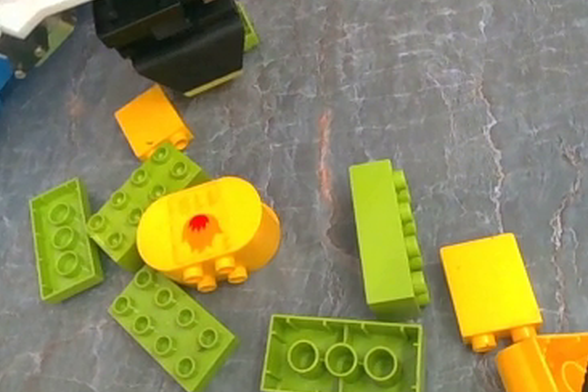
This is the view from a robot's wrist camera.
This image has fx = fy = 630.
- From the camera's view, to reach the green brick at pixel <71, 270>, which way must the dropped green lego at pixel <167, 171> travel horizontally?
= left
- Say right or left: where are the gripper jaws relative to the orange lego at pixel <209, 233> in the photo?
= right
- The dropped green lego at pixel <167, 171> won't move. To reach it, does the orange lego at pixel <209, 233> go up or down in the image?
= up
